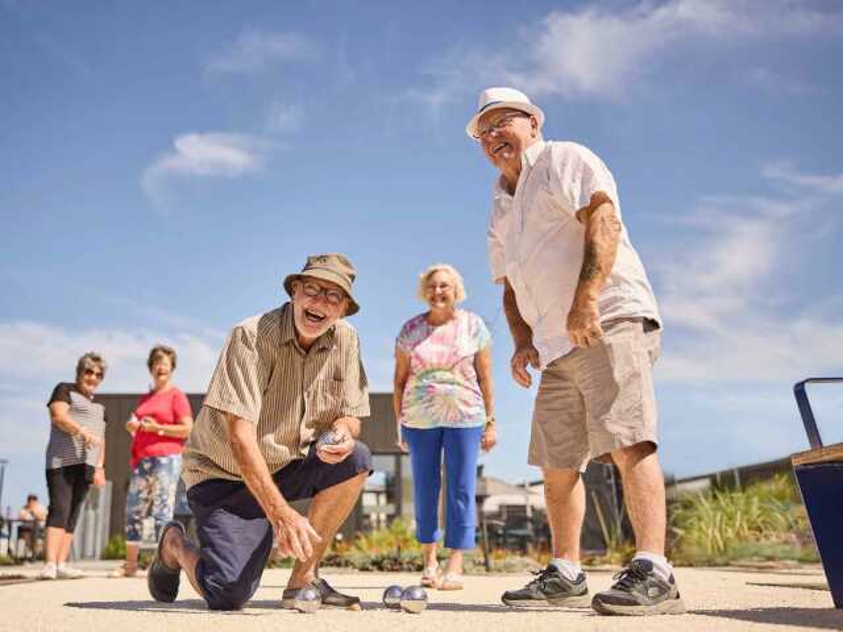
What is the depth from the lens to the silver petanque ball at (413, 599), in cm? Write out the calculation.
Edge pixels: (399, 599), (427, 599)
Real size parallel to the image plane ≈ 9.7 cm
Size in the image = 427 - 399 = 28 px
Focal length ≈ 810 px
Distance = focal length * real size / size in the image = 810 * 9.7 / 28 = 280.6 cm
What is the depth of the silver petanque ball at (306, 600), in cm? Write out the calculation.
Edge pixels: (292, 601), (321, 601)
Real size parallel to the image plane ≈ 9.9 cm
Size in the image = 321 - 292 = 29 px
Distance = focal length * real size / size in the image = 810 * 9.9 / 29 = 276.5 cm
